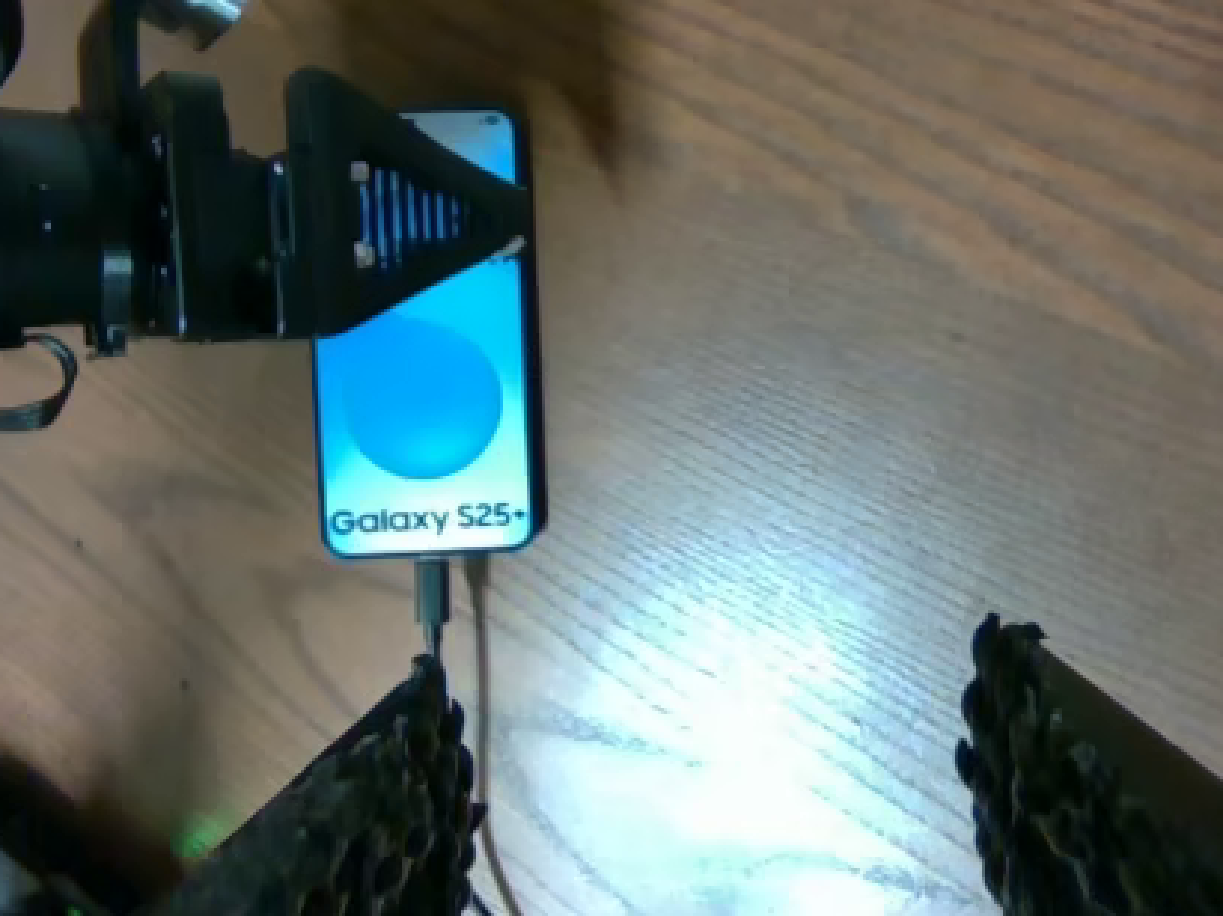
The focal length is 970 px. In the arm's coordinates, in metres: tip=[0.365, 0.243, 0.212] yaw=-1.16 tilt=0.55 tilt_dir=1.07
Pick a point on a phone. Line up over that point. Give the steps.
Phone: pixel (432, 486)
Spot straight below the gripper: (936, 501)
Offset right in the picture ~ -0.168 m
Offset up in the picture ~ 0.000 m
Picture right, in the arm's axes = (cos(yaw), sin(yaw)) = (cos(-1.16), sin(-1.16)) = (0.399, -0.917)
Picture up, in the arm's axes = (-sin(yaw), cos(yaw)) = (0.917, 0.399)
Move = offset right * picture right + offset up * picture up = -0.168 * (0.399, -0.917) + 0.000 * (0.917, 0.399) = (-0.067, 0.154) m
New position = tip + move = (0.365, 0.243) + (-0.067, 0.154) = (0.298, 0.397) m
Length of the move = sqrt((-0.067)**2 + 0.154**2) = 0.168 m
Lined up already (within 0.02 m)? 0.168 >= 0.02, so no
